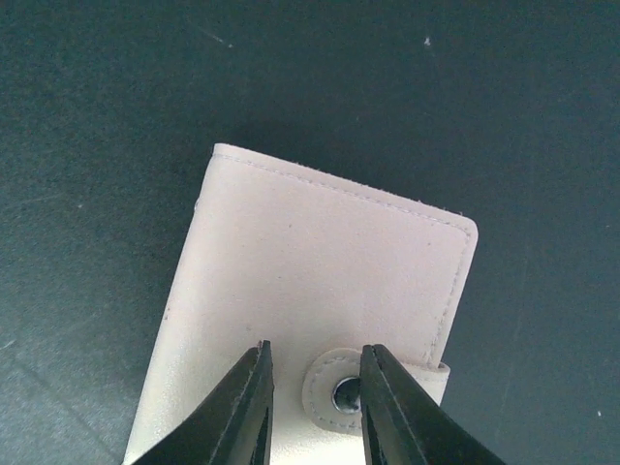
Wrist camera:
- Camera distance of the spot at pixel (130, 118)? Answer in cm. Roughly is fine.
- 10 cm
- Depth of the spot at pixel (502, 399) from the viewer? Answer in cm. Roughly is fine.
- 14 cm
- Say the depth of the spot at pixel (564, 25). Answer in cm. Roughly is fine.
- 13 cm
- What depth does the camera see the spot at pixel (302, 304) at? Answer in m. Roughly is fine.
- 0.10 m
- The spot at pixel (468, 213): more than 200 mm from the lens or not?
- no
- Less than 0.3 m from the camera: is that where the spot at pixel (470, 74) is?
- yes
